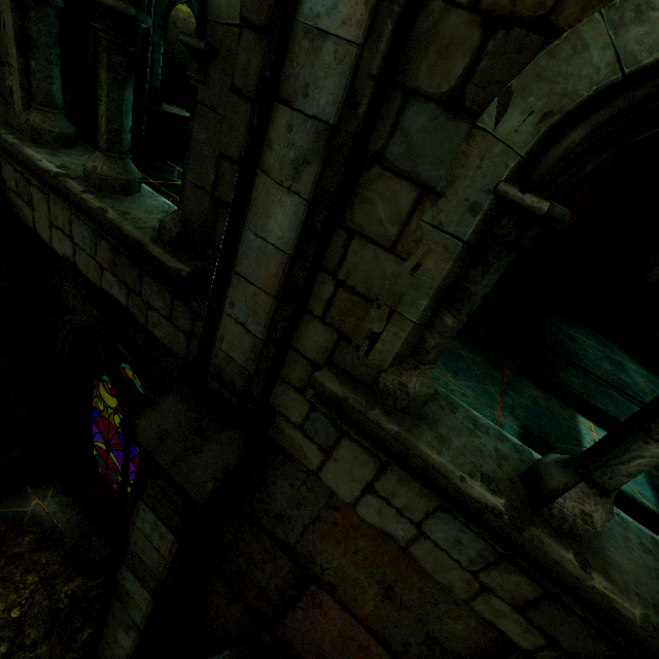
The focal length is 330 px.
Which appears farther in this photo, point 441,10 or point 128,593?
point 128,593

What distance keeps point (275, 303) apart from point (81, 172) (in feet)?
7.51

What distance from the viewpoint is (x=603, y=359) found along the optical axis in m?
7.45

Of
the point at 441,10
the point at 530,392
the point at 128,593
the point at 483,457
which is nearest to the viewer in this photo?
the point at 441,10

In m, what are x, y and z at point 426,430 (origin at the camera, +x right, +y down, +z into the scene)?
(0.54, 0.56, 1.82)

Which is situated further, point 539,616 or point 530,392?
point 530,392

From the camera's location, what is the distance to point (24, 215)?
3441mm

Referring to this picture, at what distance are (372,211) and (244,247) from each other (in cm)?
76

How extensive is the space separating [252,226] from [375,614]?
9.42 ft

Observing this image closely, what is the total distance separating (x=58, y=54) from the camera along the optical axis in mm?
2721

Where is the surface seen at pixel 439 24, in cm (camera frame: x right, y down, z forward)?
(42, -116, 125)

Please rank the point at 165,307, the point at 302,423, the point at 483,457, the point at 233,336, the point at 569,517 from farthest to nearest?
1. the point at 165,307
2. the point at 302,423
3. the point at 233,336
4. the point at 483,457
5. the point at 569,517

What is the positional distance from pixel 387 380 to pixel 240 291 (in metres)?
1.02

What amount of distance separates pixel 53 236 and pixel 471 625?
4777 millimetres

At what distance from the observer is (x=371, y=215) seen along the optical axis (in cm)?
161

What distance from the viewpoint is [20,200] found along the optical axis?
3.39m

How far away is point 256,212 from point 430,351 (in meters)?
1.19

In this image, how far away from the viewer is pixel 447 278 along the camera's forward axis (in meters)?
1.53

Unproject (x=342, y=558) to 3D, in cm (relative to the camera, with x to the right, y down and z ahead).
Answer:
(10, 174, 250)

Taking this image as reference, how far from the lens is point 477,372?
4.70 metres

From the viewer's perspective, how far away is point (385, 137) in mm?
1464

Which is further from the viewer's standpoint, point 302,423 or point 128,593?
point 128,593

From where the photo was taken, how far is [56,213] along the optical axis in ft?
10.2
